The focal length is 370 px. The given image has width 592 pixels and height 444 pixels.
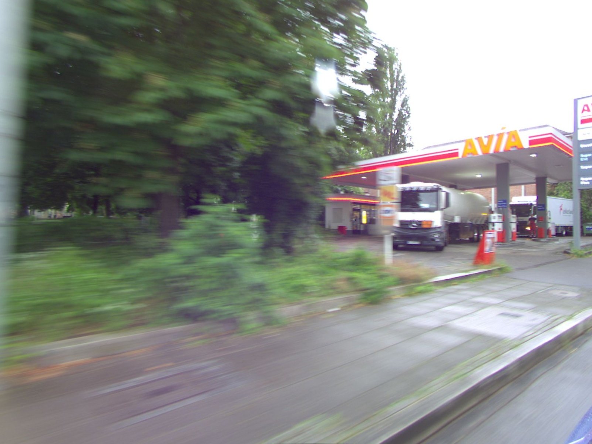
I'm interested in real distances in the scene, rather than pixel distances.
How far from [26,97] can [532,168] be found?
26.5 metres

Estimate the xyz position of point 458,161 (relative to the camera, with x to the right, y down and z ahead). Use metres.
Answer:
(9.87, -3.52, 21.78)

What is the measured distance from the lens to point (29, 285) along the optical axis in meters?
4.79

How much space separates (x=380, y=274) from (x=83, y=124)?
570 cm

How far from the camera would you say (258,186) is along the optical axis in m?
9.70

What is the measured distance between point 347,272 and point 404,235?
1027cm

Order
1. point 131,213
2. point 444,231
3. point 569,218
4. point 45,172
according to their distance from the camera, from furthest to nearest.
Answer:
point 569,218, point 45,172, point 444,231, point 131,213

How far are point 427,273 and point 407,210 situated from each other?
29.5 ft

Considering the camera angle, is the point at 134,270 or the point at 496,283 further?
the point at 496,283

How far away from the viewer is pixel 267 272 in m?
6.88

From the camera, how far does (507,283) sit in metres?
7.92

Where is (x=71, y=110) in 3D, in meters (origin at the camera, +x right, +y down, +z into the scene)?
(-3.47, -1.66, 5.87)

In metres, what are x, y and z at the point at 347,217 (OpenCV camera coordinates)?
(4.45, -0.40, 31.34)

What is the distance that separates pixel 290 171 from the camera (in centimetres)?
762

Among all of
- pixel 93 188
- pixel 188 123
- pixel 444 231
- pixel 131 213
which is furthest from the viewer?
pixel 444 231

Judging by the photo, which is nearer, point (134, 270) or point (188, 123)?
point (134, 270)

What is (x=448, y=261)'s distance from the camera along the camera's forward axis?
1142 centimetres

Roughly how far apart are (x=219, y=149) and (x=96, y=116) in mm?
8934

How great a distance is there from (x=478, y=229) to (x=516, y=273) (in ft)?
50.7

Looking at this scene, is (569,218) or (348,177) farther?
(569,218)

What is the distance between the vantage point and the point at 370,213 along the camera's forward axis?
39.4m

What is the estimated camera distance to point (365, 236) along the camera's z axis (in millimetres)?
7542

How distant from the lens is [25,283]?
4.10 metres
